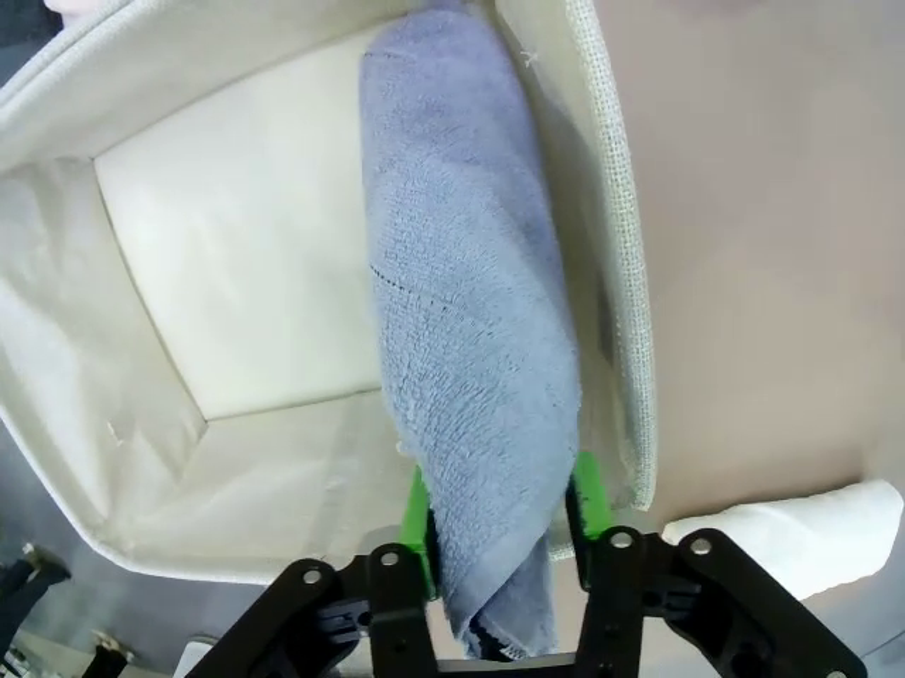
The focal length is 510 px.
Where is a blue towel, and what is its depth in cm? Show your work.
Pixel: (478, 352)
Endpoints: (381, 340), (570, 320)
Apparent size = √((570 − 381)² + (340 − 320)²) = 190 px
Actual size ≈ 5.1 cm
Distance from the camera = focal length × actual size ÷ apparent size = 510 × 5.1 ÷ 190 = 13.7 cm
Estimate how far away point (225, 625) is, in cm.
214.4
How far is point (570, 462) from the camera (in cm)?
12.3
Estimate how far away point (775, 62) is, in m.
0.208
